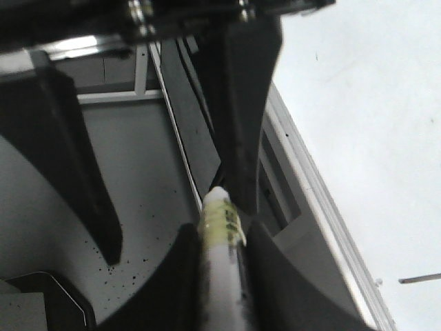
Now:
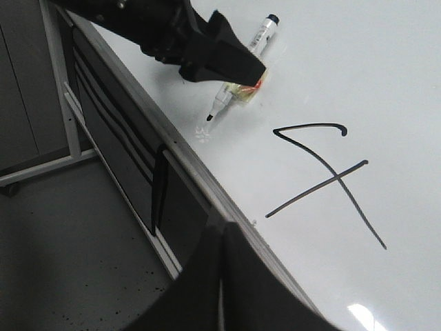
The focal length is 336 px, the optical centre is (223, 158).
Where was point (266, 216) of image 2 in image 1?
[400, 281]
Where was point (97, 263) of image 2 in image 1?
[136, 206]
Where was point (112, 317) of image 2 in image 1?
[139, 263]
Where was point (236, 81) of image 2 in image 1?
moved
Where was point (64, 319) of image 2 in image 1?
[94, 250]
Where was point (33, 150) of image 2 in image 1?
[100, 77]
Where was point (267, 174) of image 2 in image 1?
[416, 223]
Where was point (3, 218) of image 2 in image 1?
hidden
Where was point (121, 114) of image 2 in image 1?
hidden
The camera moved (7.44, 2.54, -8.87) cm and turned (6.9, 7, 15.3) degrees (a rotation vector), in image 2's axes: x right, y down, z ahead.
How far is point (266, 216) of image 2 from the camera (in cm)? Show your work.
In image 1: (400, 281)
Lens distortion: small
With the camera's turn undone = (400, 281) rotated by (-6.9, -7, -15.3) degrees = (387, 274)
Shift in x = 387 − 266 = 121 px
Pixels from centre = 387 − 223 = 164 px
Depth = (focal length × move right − pixels from centre × move ahead) ÷ shift = (336 × 7.44 − 164 × (-8.87)) ÷ 121 = (2499.84 − (-1454.68)) ÷ 121 = 3954.52 ÷ 121 = 32.7 cm
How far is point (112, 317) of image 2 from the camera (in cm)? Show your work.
In image 1: (139, 263)
Lens distortion: small
With the camera's turn undone = (139, 263) rotated by (-6.9, -7, -15.3) degrees = (128, 340)
Shift in y = 340 − 317 = 23 px
Pixels from centre = 340 − 158 = 182 px
Depth = (focal length × move down − pixels from centre × move ahead) ÷ shift = (336 × 2.54 − 182 × (-8.87)) ÷ 23 = (853.44 − (-1614.34)) ÷ 23 = 2467.78 ÷ 23 = 107.3 cm
